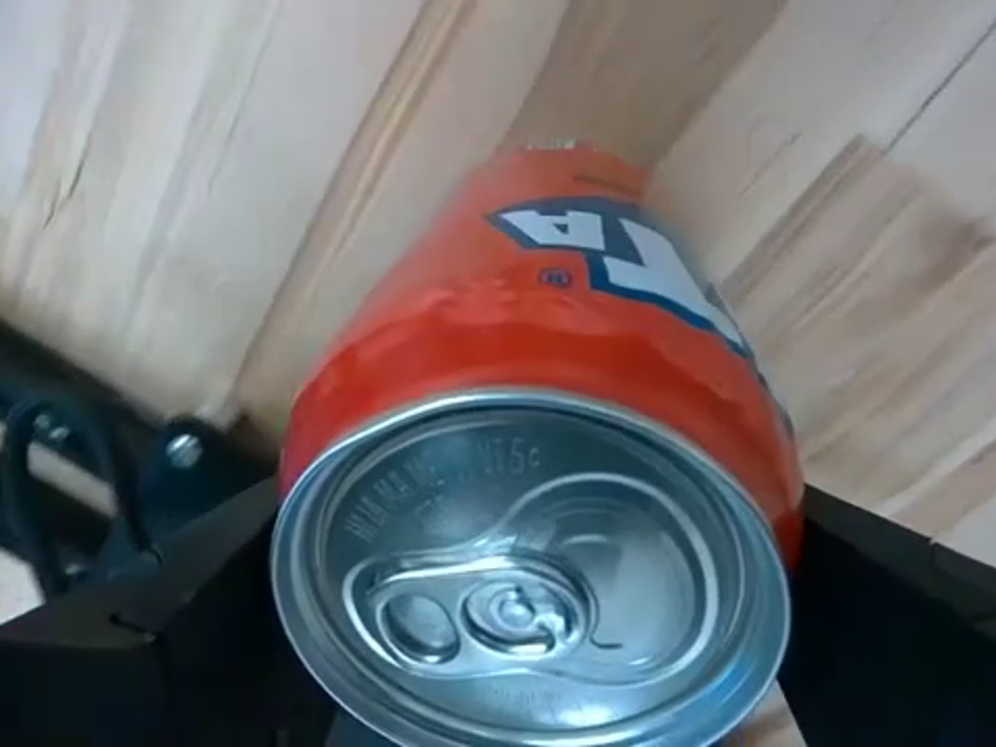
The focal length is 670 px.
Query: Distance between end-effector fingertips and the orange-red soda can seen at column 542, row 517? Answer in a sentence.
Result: Right now, the orange-red soda can seen at column 542, row 517 is 0.039 meters from the gripper tips.
